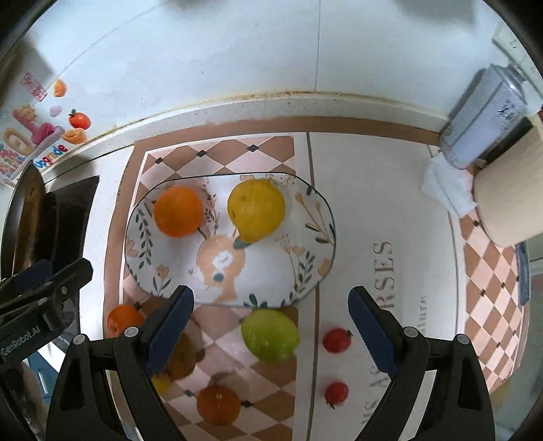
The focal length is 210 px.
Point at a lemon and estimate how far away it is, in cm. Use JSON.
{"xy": [256, 209], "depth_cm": 20.3}
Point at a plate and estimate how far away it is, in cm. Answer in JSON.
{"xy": [305, 271], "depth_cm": 22.9}
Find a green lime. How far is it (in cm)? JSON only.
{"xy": [269, 333], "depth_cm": 18.2}
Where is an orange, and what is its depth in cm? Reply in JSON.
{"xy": [178, 210], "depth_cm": 22.0}
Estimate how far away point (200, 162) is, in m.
0.300
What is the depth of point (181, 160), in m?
0.305
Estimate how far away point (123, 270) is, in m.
0.266
